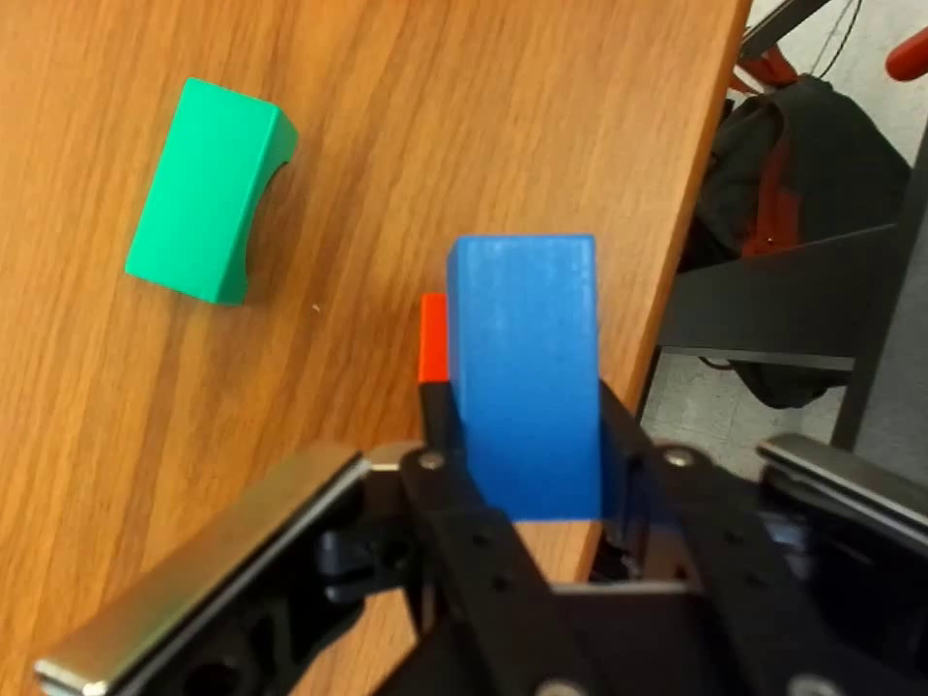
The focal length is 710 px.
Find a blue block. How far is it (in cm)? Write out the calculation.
Pixel: (527, 368)
Edges: (520, 236), (528, 521)
Size in pixels = √((528 - 520)² + (521 - 236)²) = 285 px
True size ≈ 6.2 cm
Depth = focal length × true size / size in pixels = 710 × 6.2 / 285 = 15.4 cm
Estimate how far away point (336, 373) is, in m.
0.23
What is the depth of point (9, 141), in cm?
24.0
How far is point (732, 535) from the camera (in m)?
0.10
